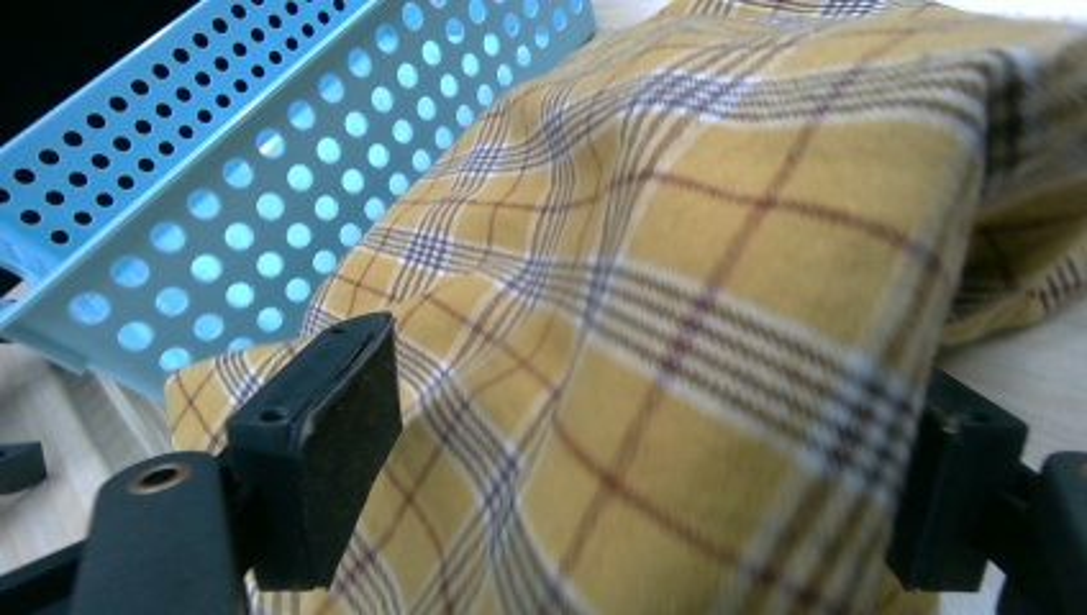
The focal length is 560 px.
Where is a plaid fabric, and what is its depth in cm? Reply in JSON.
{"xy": [767, 198], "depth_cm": 5.6}
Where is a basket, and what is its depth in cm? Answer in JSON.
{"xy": [201, 180], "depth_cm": 17.7}
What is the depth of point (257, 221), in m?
0.195
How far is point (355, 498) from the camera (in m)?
0.078
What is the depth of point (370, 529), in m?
0.099
